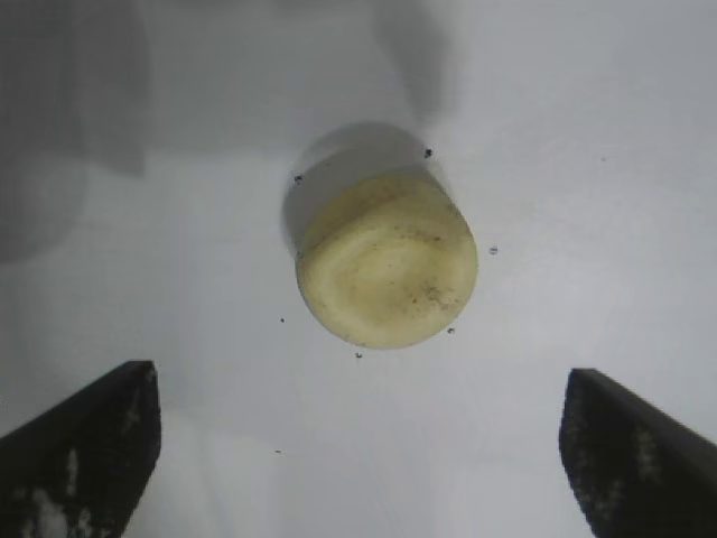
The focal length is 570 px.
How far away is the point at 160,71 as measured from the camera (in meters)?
0.199

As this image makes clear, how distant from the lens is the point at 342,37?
0.192 m

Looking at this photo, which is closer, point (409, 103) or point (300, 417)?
point (409, 103)

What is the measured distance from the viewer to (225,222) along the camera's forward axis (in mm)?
214

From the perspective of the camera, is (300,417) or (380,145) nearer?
(380,145)

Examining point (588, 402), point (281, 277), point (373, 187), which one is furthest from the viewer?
point (281, 277)

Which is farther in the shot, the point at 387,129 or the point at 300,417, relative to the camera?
the point at 300,417

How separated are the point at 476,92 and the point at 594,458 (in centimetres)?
12.7

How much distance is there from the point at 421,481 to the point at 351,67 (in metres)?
0.167

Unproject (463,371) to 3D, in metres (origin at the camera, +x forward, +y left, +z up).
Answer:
(0.226, -0.040, -0.045)

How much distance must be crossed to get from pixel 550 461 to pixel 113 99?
0.217 metres

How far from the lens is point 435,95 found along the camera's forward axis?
19.6 cm

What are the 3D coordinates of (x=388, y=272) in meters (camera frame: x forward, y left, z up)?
(0.184, -0.008, -0.005)

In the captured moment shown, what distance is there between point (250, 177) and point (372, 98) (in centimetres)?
5.2

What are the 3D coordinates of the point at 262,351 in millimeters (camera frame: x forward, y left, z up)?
(228, 40, -38)

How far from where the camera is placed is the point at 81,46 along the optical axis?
198 millimetres

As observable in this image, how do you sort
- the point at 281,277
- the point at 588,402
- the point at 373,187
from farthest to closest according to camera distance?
the point at 281,277
the point at 373,187
the point at 588,402

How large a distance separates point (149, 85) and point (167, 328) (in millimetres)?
92

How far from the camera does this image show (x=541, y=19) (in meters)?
0.187

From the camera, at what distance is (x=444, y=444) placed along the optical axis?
0.236m

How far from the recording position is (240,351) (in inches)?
9.01

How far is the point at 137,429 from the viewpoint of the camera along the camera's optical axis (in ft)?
0.358

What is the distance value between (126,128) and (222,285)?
6.6cm
